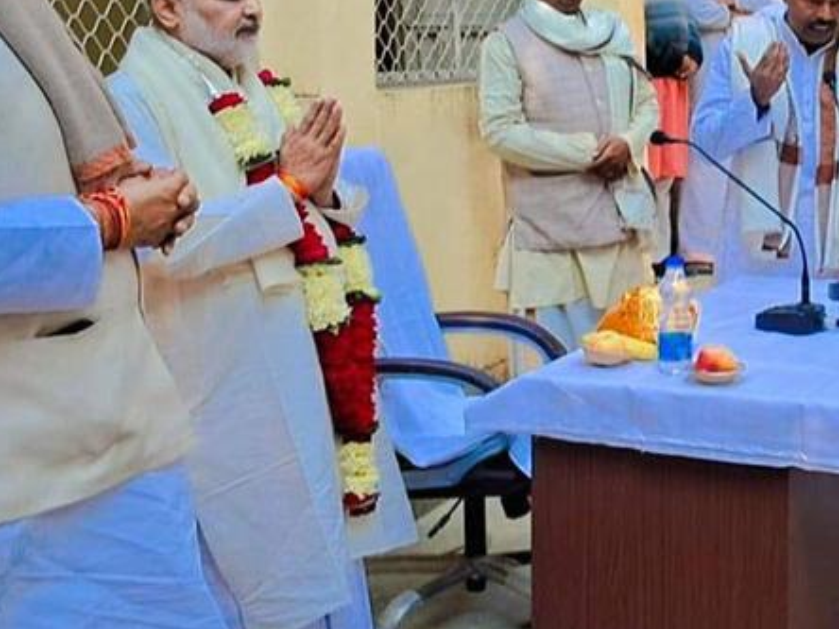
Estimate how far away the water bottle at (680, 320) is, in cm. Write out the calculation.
Opposite edges: (679, 257), (673, 371)
Physical size ≈ 24.5 cm
Size in the image = √((679 - 673)² + (371 - 257)²) = 114 px
Focal length ≈ 1410 px
Depth = focal length × physical size / size in the image = 1410 × 24.5 / 114 = 303.0 cm
